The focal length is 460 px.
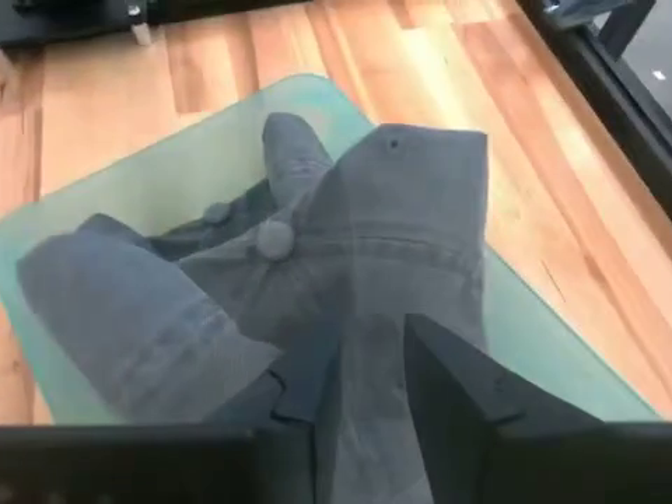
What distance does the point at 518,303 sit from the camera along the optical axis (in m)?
0.26

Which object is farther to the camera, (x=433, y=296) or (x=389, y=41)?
(x=389, y=41)

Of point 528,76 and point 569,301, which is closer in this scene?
point 569,301

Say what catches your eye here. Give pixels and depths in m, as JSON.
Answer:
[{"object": "topmost", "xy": [378, 238], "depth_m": 0.164}]

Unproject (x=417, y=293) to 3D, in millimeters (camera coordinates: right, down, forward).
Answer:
(28, 14, 157)

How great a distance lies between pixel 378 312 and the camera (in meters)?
0.16

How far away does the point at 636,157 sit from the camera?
1.029ft

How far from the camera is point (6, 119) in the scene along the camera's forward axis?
0.32 m

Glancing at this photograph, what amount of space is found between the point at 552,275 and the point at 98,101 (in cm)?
33.0

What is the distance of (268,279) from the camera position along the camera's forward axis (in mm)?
183

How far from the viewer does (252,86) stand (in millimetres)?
336

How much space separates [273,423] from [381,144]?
14.0 centimetres

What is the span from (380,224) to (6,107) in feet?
1.03

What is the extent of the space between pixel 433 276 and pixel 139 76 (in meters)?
0.29

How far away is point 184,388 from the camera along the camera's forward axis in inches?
5.91

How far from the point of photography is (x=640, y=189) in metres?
0.30

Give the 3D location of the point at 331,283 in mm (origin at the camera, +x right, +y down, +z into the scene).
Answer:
(-2, 12, 170)

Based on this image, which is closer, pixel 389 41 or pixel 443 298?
pixel 443 298
